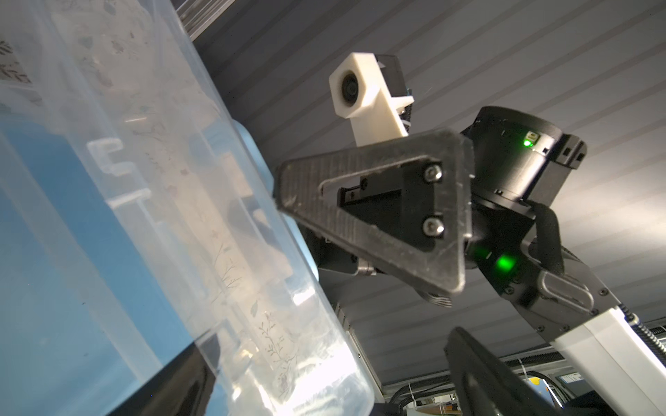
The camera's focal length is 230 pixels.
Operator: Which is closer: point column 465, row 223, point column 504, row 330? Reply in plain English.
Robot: Point column 465, row 223 and point column 504, row 330 differ in depth, and the closer of them is point column 465, row 223.
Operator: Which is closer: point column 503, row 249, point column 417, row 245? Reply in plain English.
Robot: Point column 503, row 249 and point column 417, row 245 differ in depth, and the closer of them is point column 417, row 245.
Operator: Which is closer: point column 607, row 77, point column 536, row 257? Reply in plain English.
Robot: Point column 607, row 77 and point column 536, row 257 differ in depth, and the closer of them is point column 536, row 257.
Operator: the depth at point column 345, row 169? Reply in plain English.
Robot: The camera depth at point column 345, row 169 is 9 centimetres.
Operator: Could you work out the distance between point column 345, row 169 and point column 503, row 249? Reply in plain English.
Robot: From point column 345, row 169 to point column 503, row 249 it is 18 centimetres.
